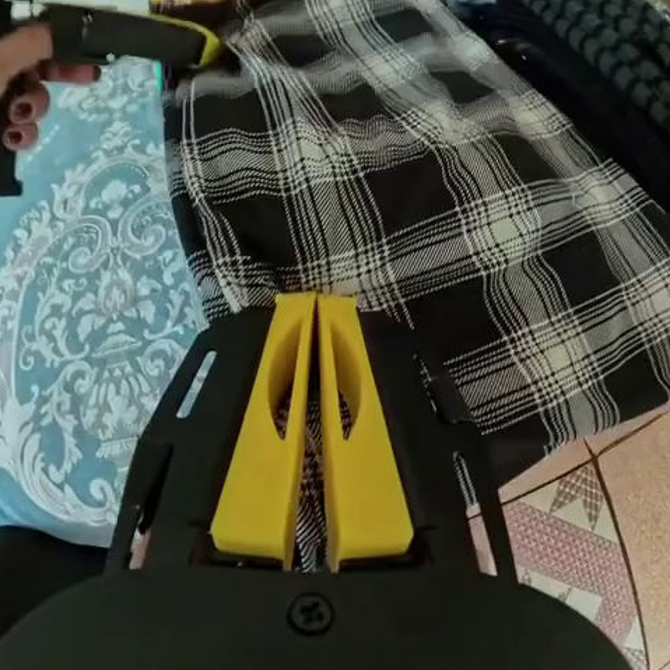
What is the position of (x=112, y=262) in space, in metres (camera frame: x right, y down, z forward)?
(-0.227, -0.073, 0.357)

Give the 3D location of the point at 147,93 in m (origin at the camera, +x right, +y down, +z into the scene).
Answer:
(-0.289, -0.374, 0.494)

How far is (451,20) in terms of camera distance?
9.56 inches

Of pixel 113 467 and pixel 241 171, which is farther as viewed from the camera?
pixel 113 467

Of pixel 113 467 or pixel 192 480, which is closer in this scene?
pixel 192 480

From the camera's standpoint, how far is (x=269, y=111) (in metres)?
0.199

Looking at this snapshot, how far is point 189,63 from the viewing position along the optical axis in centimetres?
20.4

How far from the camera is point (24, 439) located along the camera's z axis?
26.7 centimetres

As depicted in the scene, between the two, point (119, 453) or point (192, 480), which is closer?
point (192, 480)

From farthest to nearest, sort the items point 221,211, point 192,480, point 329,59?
1. point 329,59
2. point 221,211
3. point 192,480

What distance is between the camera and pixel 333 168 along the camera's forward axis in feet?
0.632

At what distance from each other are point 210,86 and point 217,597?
24.8 centimetres

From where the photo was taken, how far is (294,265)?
0.603ft

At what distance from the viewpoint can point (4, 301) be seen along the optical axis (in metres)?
0.330

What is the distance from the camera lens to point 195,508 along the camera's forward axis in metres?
0.063

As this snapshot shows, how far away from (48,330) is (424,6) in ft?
1.450

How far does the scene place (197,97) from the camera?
194 millimetres

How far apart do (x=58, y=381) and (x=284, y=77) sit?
1.015 feet

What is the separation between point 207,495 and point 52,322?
362mm

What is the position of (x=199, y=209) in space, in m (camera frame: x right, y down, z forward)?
(-0.066, -0.061, 0.177)

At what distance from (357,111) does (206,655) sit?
0.243 m

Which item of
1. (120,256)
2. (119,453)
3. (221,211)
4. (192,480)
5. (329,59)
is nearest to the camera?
(192,480)
